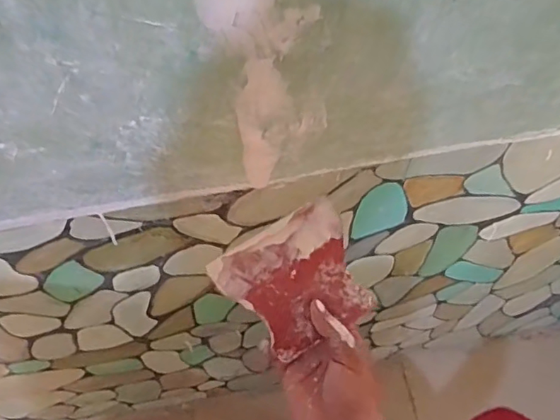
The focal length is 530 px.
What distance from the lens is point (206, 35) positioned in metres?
0.446

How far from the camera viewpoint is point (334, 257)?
0.461m

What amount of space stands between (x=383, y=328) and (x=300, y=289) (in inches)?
36.26

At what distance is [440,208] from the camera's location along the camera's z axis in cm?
83.1

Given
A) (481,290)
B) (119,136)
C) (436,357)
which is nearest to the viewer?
(119,136)

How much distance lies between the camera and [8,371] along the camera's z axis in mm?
971

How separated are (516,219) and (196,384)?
2.703 feet

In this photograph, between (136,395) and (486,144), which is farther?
(136,395)

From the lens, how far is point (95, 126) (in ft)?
1.638

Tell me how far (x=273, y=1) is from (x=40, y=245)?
422 millimetres

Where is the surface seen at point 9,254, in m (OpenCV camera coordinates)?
(-0.342, 0.056, 0.649)

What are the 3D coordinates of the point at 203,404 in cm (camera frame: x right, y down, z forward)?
(-21.9, 55.9, 151.3)

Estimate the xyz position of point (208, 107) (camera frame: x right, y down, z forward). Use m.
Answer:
(-0.071, -0.100, 0.516)

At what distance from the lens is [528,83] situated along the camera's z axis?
0.608m

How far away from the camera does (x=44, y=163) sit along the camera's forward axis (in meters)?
0.524

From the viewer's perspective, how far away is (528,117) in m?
0.669

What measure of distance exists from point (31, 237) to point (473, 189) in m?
0.615

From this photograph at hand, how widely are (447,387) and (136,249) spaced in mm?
1128

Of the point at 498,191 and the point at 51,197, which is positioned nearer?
the point at 51,197

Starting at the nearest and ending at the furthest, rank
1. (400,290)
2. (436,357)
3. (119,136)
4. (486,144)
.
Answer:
(119,136)
(486,144)
(400,290)
(436,357)

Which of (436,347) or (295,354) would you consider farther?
(436,347)

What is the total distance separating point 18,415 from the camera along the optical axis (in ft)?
3.966

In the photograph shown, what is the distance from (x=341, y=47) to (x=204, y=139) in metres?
0.166
